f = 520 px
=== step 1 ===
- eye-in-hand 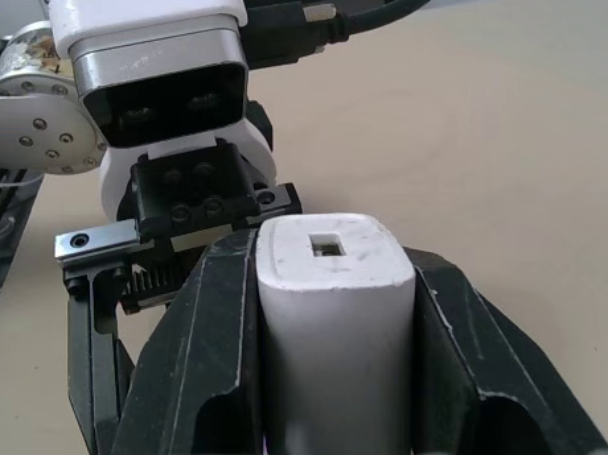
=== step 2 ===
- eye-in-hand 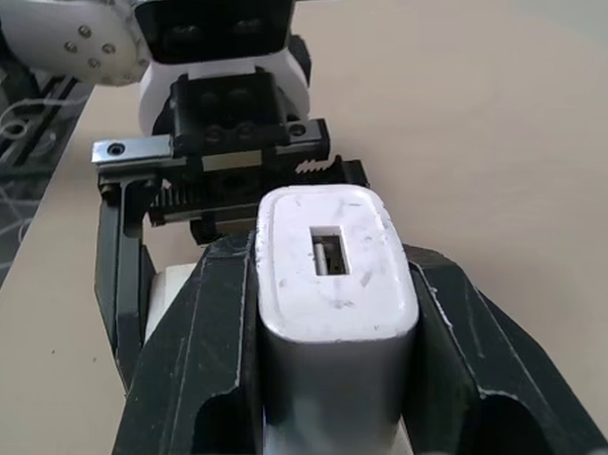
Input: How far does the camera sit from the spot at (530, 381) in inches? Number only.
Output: 2.5
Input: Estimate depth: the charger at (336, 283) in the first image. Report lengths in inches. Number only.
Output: 2.7
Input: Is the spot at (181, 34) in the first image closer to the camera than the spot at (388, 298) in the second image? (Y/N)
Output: N
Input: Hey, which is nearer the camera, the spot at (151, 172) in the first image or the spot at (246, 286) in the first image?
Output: spot at (246, 286) in the first image
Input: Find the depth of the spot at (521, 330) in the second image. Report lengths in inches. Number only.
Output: 2.7
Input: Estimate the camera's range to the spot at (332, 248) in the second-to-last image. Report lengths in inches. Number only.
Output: 3.2
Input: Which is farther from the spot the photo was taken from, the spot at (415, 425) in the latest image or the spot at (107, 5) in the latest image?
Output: spot at (107, 5) in the latest image
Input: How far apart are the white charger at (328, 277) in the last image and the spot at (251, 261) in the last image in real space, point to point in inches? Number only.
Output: 0.5
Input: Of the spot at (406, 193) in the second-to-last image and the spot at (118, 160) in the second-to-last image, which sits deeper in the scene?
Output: spot at (406, 193) in the second-to-last image
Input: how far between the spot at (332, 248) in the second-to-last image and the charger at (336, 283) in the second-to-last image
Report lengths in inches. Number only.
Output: 0.5
